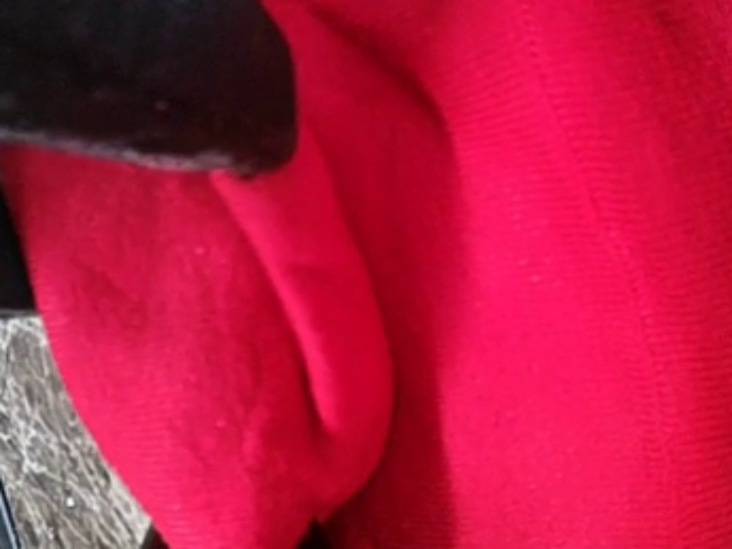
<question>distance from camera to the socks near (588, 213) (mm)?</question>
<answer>Roughly 58 mm from the viewpoint.</answer>
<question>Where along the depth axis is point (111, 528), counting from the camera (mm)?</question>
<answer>117 mm, roughly.</answer>
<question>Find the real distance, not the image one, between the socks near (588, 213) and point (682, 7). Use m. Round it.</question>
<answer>They're about 0.02 m apart.</answer>
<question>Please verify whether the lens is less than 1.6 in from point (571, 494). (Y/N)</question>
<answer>N</answer>
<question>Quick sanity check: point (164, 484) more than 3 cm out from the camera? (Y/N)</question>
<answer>Y</answer>
